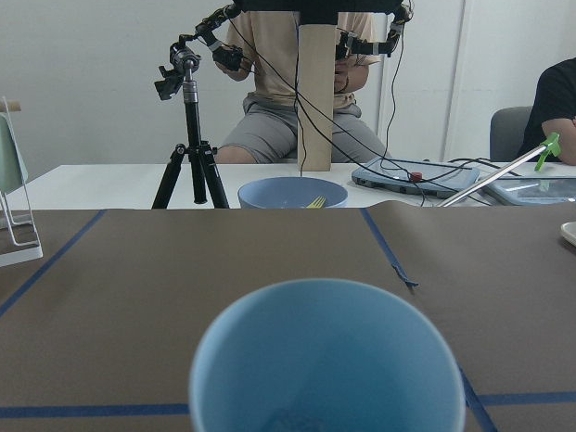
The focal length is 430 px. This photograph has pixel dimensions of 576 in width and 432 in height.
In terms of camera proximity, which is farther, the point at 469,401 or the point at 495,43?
the point at 495,43

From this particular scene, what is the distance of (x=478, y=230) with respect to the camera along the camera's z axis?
0.60 meters

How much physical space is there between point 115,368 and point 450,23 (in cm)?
257.7

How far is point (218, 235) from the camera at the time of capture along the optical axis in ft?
1.89

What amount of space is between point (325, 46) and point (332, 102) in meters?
0.15

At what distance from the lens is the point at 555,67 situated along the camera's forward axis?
1.47m

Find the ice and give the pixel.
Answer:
[293, 425]

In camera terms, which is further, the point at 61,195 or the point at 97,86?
the point at 97,86

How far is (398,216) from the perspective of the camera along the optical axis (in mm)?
635

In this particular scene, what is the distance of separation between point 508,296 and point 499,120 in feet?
4.68

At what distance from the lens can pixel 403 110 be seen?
8.323 feet

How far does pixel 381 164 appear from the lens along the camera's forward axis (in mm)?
1197

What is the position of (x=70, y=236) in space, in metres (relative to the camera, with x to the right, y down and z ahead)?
(-0.288, 0.028, 0.569)

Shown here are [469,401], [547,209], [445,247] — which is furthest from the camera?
[547,209]

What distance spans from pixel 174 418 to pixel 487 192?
95.5 centimetres

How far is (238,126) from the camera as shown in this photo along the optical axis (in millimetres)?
1509

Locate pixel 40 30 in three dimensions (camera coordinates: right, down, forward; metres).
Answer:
(-1.268, -0.953, 2.208)

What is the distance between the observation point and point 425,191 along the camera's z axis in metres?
1.03
